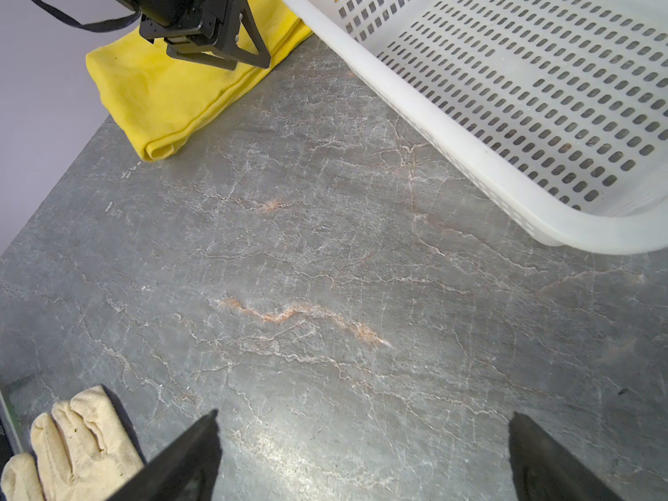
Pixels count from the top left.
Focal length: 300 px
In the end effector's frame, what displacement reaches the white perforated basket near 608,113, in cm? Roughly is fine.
right: 19; up: 8; forward: 19
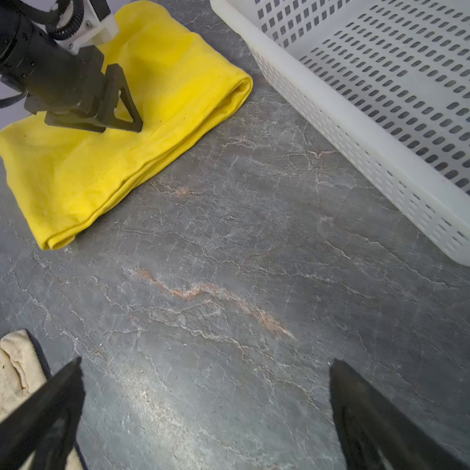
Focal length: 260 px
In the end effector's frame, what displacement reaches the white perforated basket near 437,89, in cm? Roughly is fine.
right: 22; up: 9; forward: 22
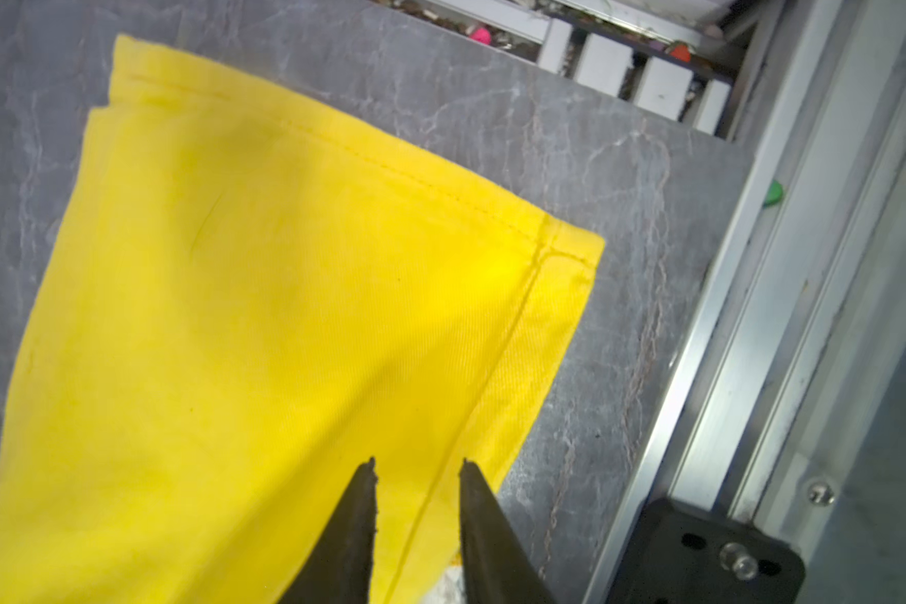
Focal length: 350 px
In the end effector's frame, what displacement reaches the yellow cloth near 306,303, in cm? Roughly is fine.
left: 4; up: 2; forward: 6
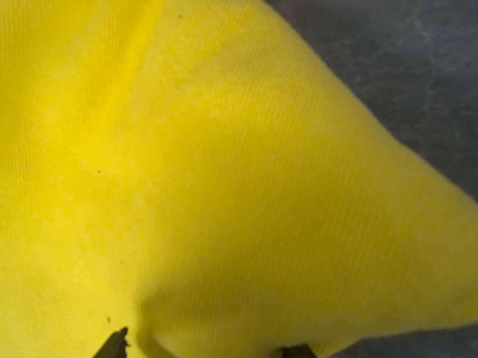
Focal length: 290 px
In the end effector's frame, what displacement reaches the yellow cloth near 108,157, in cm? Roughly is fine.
left: 3; up: 5; forward: 3
